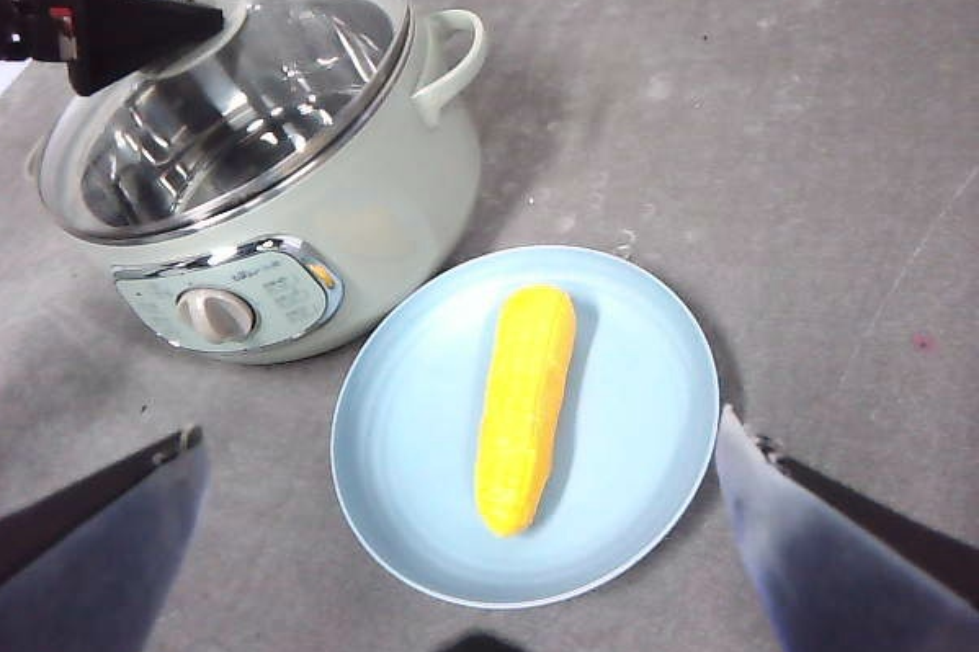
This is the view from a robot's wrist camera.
State whether the steamer @ (407,190) appears left or right of the gripper.

left

how much to move the arm left or right and up or down so it lines up with the lid @ (262,79)
Report lengths in millimeters. A rough figure will do.

left by 144, up by 31

What's the sideways correction so the jaws line up with the corn @ (525,402) in millimeters? A rough figure will do.

right by 27

How far forward is the corn @ (525,402), measured from the fingertips along where the gripper points in millimeters? A rough figure will do.

193

